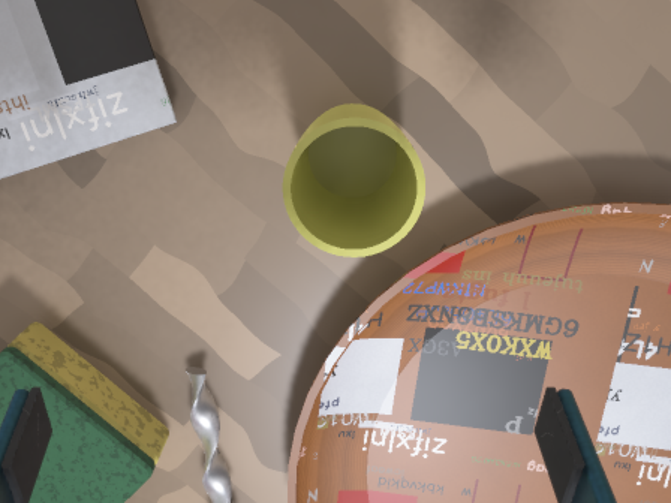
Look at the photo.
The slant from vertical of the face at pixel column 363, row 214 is 3°.
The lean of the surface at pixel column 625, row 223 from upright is 59°.
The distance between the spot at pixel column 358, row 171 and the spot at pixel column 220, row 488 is 12.0 centimeters.
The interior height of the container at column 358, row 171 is 4.9 centimeters.
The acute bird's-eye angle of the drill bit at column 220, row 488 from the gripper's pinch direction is 82°.
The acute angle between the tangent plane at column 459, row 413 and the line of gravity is 90°.
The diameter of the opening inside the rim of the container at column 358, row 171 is 3.0 centimeters.
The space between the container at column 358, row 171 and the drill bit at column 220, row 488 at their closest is 7.0 centimeters.
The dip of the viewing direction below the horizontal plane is 73°.
